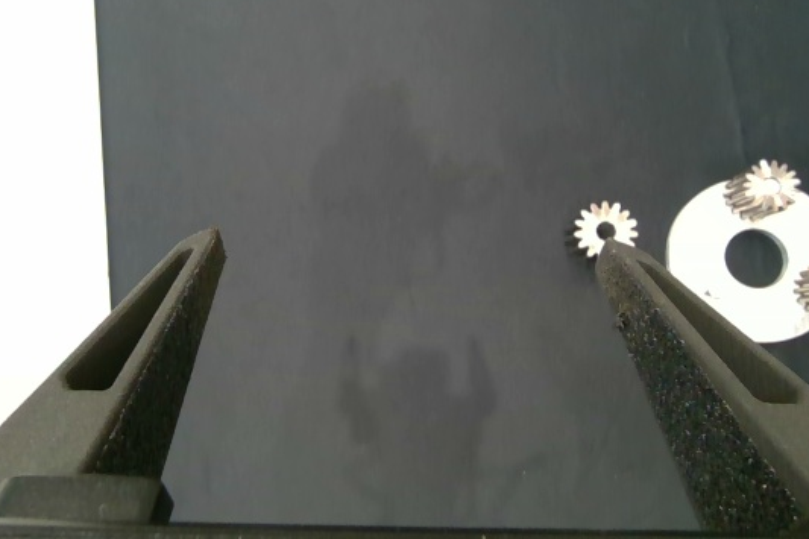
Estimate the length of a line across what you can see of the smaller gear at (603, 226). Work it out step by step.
Actual size ≈ 4.9 cm
Edges: (574, 235), (632, 218)
Size in the image = √((632 − 574)² + (235 − 218)²) = 60 px
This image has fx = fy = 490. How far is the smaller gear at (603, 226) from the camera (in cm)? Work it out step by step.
Depth = focal length × actual size ÷ size in the image = 490 × 4.9 ÷ 60 = 40.0 cm
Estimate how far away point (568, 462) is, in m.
0.413
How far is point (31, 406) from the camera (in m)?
0.073
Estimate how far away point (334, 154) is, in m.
0.467
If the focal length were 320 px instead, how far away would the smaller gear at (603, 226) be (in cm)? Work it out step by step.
Depth = focal length × actual size ÷ size in the image = 320 × 4.9 ÷ 60 = 26.1 cm
